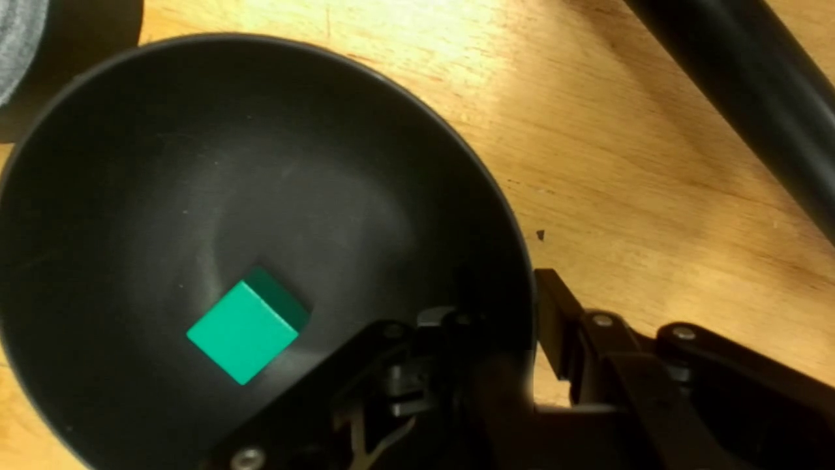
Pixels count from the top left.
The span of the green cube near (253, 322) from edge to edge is 4 centimeters.
